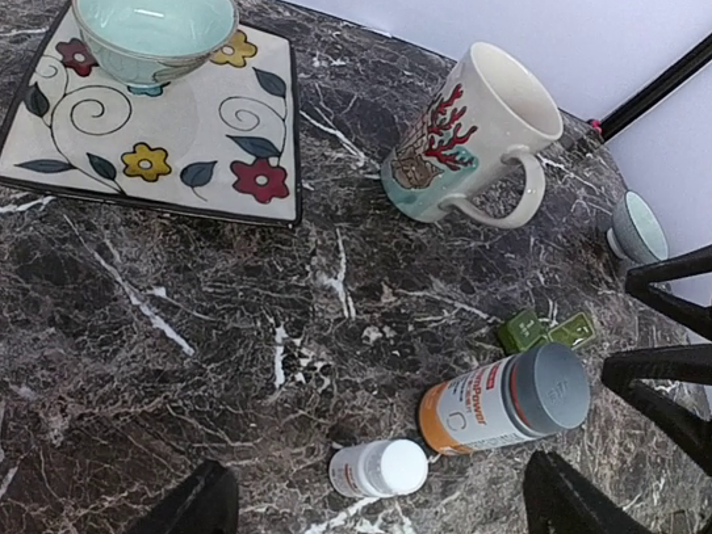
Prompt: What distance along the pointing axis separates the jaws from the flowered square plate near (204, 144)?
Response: 23.6 centimetres

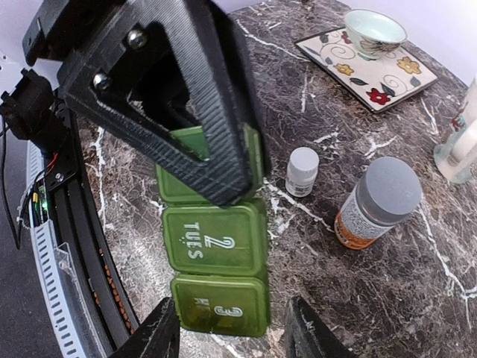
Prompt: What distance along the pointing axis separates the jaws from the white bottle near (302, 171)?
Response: 16.2 centimetres

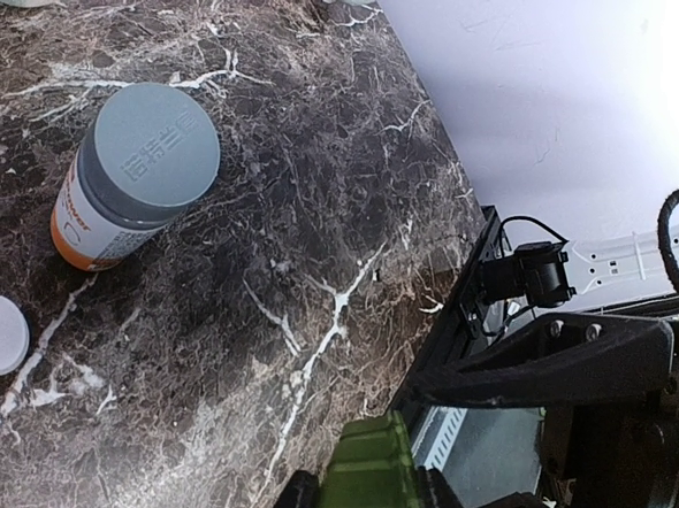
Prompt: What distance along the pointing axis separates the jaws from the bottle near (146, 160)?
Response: 6.0 centimetres

